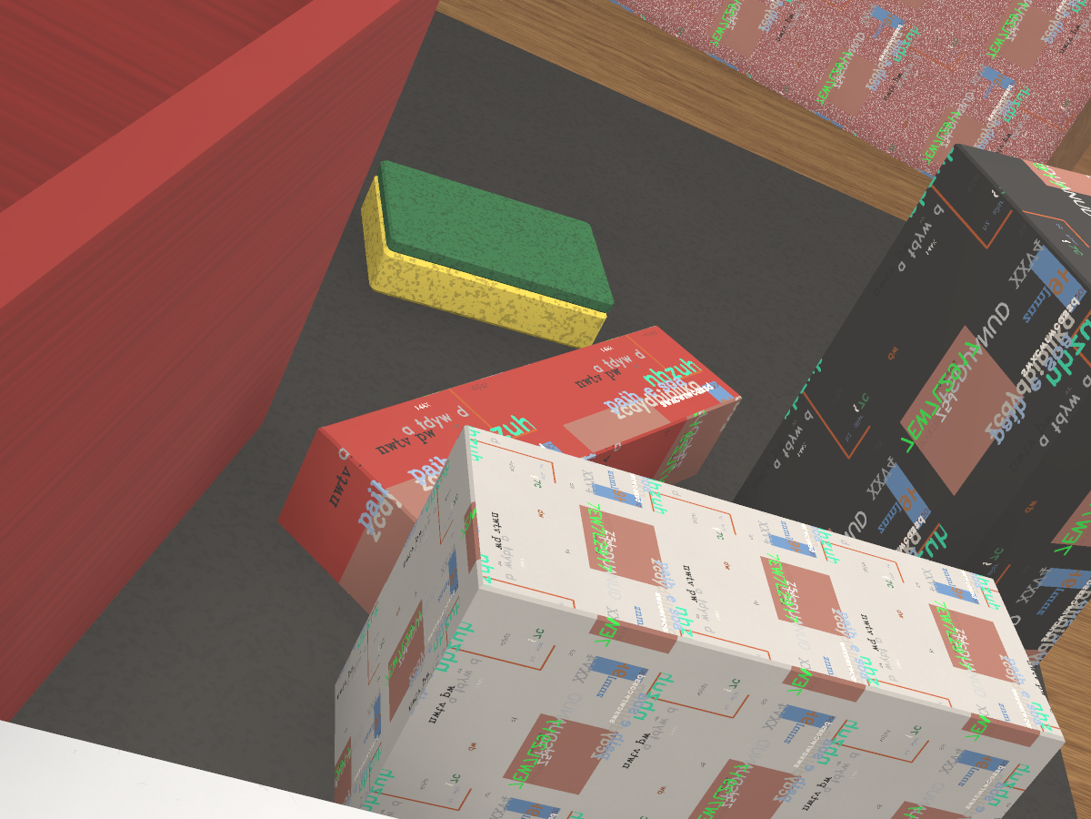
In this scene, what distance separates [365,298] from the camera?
64.8 cm

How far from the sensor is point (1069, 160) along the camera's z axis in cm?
300.0

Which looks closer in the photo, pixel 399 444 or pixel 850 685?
pixel 850 685

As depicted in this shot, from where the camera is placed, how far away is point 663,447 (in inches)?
23.56

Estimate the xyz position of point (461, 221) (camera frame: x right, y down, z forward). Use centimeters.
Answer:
(-3.3, -7.3, 67.2)

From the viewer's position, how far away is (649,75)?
2.985 meters

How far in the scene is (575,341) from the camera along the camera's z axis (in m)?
0.680

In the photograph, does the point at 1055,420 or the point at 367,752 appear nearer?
the point at 367,752

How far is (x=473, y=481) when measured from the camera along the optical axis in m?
0.412

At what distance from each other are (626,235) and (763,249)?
8.5 centimetres

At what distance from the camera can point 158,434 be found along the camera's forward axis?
419mm

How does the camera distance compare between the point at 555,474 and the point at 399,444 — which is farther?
the point at 399,444

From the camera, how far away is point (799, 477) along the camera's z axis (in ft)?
1.869

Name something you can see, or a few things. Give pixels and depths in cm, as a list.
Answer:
- box [673, 662]: 40.1 cm

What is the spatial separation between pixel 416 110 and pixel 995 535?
1.293ft

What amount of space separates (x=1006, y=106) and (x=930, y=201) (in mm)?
2683

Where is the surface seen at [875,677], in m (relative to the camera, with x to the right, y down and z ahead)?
(0.080, 0.065, 0.417)

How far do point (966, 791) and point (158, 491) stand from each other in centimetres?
22.3
